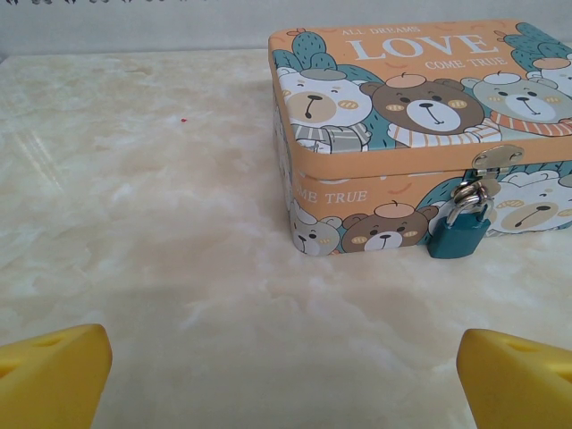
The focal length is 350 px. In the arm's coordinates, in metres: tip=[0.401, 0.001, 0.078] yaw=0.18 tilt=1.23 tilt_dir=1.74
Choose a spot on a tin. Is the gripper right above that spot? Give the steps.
Tin: pixel (402, 98)
Going straight down, the gripper lands at: (279, 416)
Error right in the image ≈ 0.056 m
Error up in the image ≈ 0.114 m
Image right, in the arm's axes = (cos(yaw), sin(yaw)) = (cos(0.18), sin(0.18)) = (0.984, 0.179)
Image up, in the arm's axes = (-sin(yaw), cos(yaw)) = (-0.179, 0.984)
Move = error right × image right + error up × image up = 0.056 × (0.984, 0.179) + 0.114 × (-0.179, 0.984) = (0.035, 0.122) m
Goal = tip + move = (0.401, 0.001) + (0.035, 0.122) = (0.436, 0.123) m
Distance to move = √(0.035² + 0.122²) = 0.127 m
Lined up (within 0.02 m)? 0.127 ≥ 0.02, so no
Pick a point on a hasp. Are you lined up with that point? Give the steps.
Hasp: pixel (497, 159)
Going straight down, the gripper lands at: (279, 416)
Error right in the image ≈ 0.092 m
Error up in the image ≈ 0.081 m
Image right, in the arm's axes = (cos(yaw), sin(yaw)) = (cos(0.18), sin(0.18)) = (0.984, 0.179)
Image up, in the arm's axes = (-sin(yaw), cos(yaw)) = (-0.179, 0.984)
Move = error right × image right + error up × image up = 0.092 × (0.984, 0.179) + 0.081 × (-0.179, 0.984) = (0.076, 0.096) m
Goal = tip + move = (0.401, 0.001) + (0.076, 0.096) = (0.477, 0.097) m
Distance to move = √(0.076² + 0.096²) = 0.122 m
Lined up (within 0.02 m)? 0.122 ≥ 0.02, so no
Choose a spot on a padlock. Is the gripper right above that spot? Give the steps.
Padlock: pixel (458, 239)
Going straight down, the gripper lands at: (279, 416)
Error right in the image ≈ 0.092 m
Error up in the image ≈ 0.078 m
Image right, in the arm's axes = (cos(yaw), sin(yaw)) = (cos(0.18), sin(0.18)) = (0.984, 0.179)
Image up, in the arm's axes = (-sin(yaw), cos(yaw)) = (-0.179, 0.984)
Move = error right × image right + error up × image up = 0.092 × (0.984, 0.179) + 0.078 × (-0.179, 0.984) = (0.077, 0.093) m
Goal = tip + move = (0.401, 0.001) + (0.077, 0.093) = (0.478, 0.094) m
Distance to move = √(0.077² + 0.093²) = 0.121 m
Lined up (within 0.02 m)? 0.121 ≥ 0.02, so no
